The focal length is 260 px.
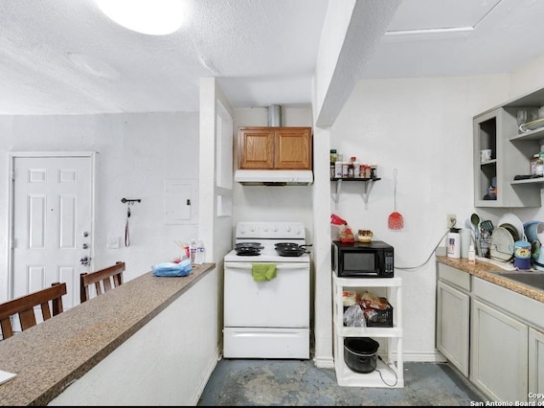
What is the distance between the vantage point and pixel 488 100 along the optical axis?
7.59 ft

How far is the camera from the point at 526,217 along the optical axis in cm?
211

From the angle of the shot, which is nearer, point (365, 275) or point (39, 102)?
point (365, 275)

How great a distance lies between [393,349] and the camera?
222 centimetres

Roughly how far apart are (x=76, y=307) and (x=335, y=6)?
6.26ft

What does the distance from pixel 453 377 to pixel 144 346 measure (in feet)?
7.80

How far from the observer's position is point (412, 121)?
94.1 inches

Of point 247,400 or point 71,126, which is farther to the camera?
point 71,126

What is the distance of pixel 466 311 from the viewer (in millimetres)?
1914

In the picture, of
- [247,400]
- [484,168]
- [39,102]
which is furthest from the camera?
[39,102]

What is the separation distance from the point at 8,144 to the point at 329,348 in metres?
4.13

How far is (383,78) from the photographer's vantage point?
240 cm

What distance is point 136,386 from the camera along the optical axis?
3.59 ft

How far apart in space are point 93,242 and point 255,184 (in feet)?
6.46

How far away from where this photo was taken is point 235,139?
291 centimetres

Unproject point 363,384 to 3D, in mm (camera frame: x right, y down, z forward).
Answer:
(702, 1381, 1943)

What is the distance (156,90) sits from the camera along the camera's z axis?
8.22 ft

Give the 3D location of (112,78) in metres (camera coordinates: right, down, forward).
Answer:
(-1.37, -1.09, 2.23)

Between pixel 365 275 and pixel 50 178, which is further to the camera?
pixel 50 178

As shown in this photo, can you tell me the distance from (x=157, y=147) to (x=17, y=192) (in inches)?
65.0

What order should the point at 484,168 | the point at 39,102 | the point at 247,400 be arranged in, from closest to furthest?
the point at 247,400 < the point at 484,168 < the point at 39,102

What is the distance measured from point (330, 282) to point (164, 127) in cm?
251

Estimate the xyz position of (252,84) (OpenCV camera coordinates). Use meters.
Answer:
(-0.18, -1.11, 2.38)
